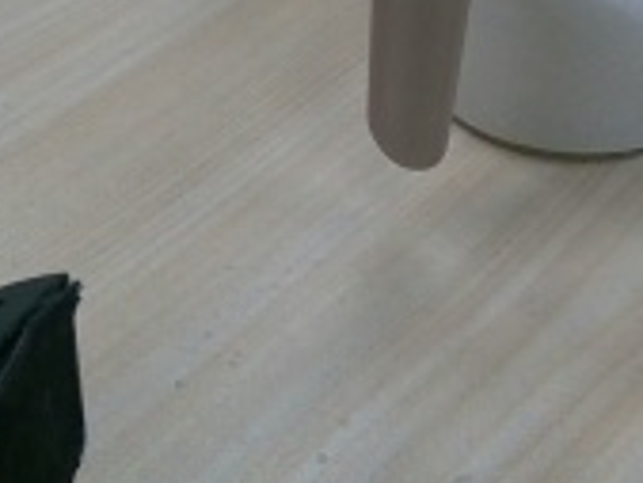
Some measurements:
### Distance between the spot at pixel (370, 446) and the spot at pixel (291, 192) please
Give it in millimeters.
64 mm

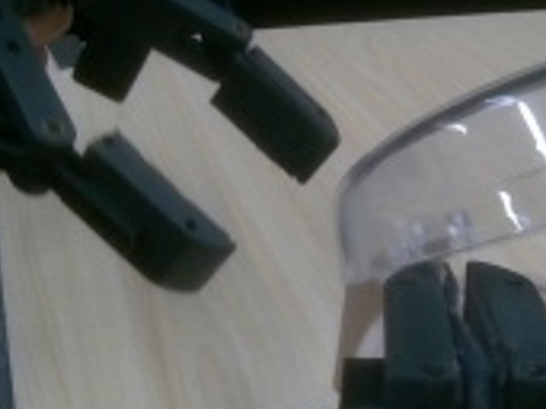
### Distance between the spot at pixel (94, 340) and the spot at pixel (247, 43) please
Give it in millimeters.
129 mm

